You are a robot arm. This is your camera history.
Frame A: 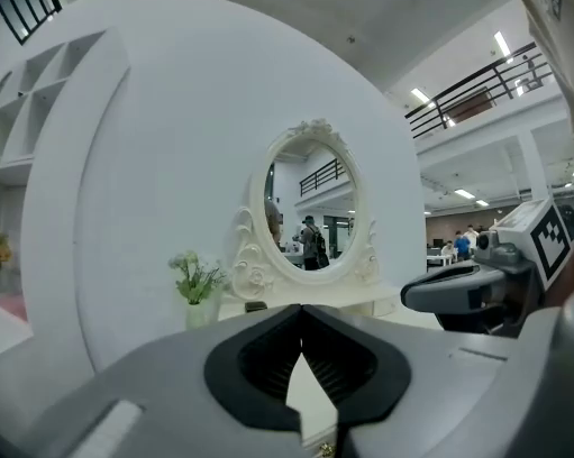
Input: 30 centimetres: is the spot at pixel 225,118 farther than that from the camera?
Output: Yes.
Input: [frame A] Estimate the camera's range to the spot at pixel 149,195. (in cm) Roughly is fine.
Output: 53 centimetres.
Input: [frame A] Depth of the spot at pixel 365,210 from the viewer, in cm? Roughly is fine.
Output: 77 centimetres.
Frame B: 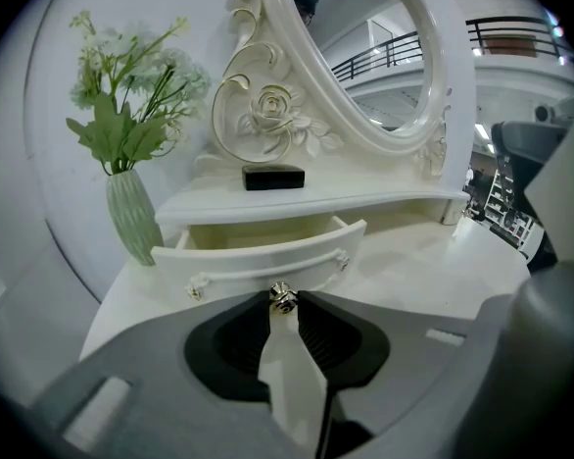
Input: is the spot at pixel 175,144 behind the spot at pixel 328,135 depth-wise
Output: No.
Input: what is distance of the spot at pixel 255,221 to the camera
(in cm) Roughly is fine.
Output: 12 centimetres.
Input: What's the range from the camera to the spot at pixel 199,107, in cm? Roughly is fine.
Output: 14 centimetres.
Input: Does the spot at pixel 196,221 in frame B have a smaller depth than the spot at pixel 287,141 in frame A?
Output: Yes.
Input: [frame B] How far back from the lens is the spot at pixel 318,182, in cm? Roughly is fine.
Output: 19 centimetres.
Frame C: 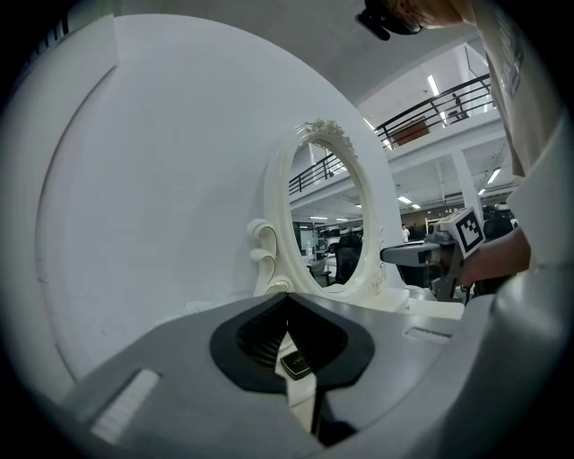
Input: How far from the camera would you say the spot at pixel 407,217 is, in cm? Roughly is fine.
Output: 470 centimetres.
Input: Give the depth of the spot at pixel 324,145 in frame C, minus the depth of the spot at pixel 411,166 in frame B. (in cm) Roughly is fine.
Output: 20 centimetres.
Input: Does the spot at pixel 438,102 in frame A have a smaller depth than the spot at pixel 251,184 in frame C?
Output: No.
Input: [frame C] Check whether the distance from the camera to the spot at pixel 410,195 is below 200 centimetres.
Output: No.
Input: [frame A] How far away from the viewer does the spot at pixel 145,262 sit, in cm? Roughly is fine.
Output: 51 centimetres.
